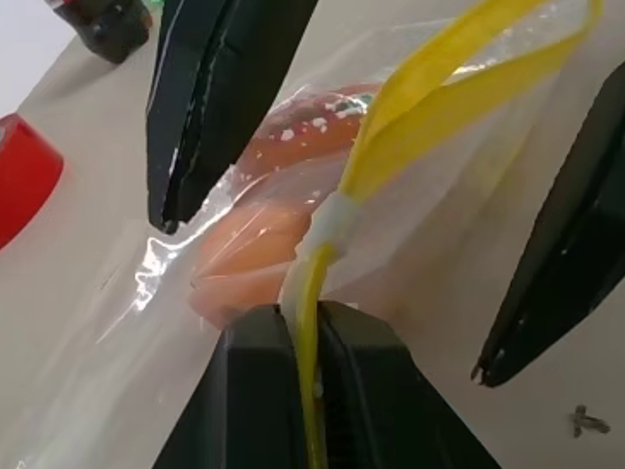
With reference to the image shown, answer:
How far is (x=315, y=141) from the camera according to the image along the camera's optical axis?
21.8 centimetres

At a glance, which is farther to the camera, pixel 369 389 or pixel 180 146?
pixel 180 146

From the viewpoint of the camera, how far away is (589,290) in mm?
96

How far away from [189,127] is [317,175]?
4.42 inches

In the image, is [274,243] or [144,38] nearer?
[274,243]

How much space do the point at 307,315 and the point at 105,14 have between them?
511mm

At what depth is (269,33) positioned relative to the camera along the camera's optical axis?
102 millimetres

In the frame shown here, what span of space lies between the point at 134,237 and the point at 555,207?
25.9 centimetres

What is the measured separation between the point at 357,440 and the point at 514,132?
0.548 ft

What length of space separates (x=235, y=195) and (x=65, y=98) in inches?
17.68

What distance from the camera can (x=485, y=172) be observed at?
0.212 metres

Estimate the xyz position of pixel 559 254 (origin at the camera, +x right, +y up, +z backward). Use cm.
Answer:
(3.4, -0.3, -9.7)

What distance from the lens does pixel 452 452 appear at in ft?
0.220

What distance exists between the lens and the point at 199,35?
9.5 centimetres

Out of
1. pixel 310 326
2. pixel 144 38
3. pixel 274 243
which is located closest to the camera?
pixel 310 326

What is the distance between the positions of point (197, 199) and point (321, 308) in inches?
0.98

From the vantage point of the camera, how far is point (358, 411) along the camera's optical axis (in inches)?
2.72

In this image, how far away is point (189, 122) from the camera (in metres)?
0.096

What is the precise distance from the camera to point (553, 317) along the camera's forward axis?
0.322 ft

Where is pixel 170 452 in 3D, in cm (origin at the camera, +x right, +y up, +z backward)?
(-1.4, -2.2, -6.7)

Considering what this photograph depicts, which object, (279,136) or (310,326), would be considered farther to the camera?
(279,136)

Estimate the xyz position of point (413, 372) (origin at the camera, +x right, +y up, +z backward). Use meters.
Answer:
(0.011, -0.015, -0.076)

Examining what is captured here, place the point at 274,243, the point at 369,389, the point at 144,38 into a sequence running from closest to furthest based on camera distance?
the point at 369,389, the point at 274,243, the point at 144,38
